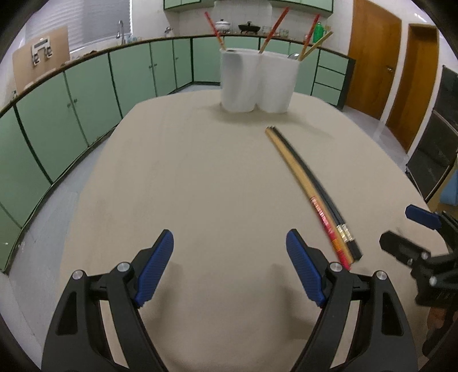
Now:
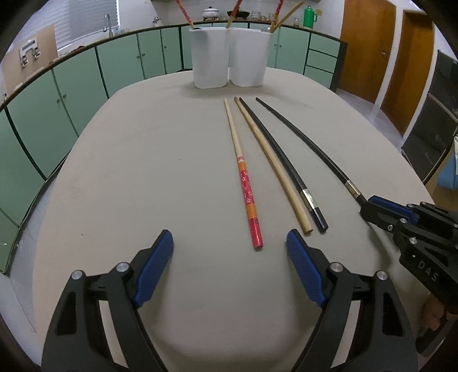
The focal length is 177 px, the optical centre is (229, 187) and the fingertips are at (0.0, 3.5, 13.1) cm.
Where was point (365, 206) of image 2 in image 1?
[386, 236]
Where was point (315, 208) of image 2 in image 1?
[351, 238]
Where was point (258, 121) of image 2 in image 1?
[294, 153]
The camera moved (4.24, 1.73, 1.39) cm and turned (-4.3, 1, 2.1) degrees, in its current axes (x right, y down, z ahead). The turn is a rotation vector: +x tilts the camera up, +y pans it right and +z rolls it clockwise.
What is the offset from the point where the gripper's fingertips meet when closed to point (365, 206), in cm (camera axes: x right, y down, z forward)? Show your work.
Match in image 1: (386, 236)
Lens distortion: too large to triangulate
Depth ≈ 11.6 cm
Right of the camera ≈ 11.5 cm
Down from the camera ≈ 1.6 cm
From the fingertips = (right, down, depth) − fingertips = (11.5, 1.6, 11.6) − (0.0, 3.5, 13.1) = (11.5, -1.9, -1.5) cm
If I closed now, would that point be between the fingertips? no
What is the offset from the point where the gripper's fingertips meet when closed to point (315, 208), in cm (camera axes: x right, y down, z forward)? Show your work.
Match in image 1: (351, 238)
Lens distortion: too large to triangulate
Depth ≈ 12.2 cm
Right of the camera ≈ 6.5 cm
Down from the camera ≈ 1.6 cm
From the fingertips = (right, down, depth) − fingertips = (6.5, 1.6, 12.2) − (0.0, 3.5, 13.1) = (6.5, -1.9, -0.9) cm
If I closed now, would that point be between the fingertips? no
